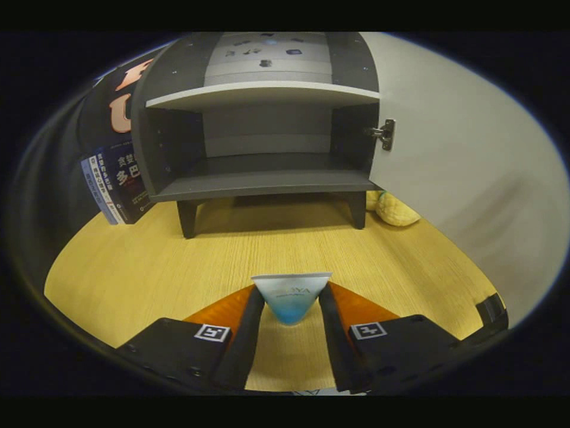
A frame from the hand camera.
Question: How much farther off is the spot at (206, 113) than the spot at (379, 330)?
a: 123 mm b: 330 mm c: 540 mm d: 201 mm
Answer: b

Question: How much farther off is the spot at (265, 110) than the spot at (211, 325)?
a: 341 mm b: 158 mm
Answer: a

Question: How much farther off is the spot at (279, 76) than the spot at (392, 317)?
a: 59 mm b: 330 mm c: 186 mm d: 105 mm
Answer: b

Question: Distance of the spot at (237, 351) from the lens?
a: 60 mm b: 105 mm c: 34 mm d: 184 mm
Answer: a

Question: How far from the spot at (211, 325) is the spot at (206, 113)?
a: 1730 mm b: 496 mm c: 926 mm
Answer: b

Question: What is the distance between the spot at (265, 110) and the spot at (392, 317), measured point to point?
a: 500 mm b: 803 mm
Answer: a

